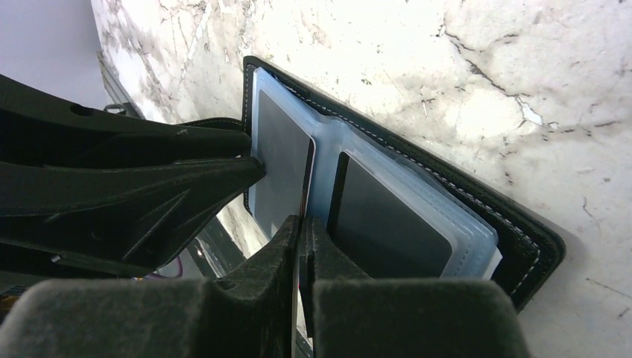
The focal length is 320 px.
### Left or right of the gripper: the black wallet?
right

### Find the depth of the black wallet. No need to be exact.
about 8 cm

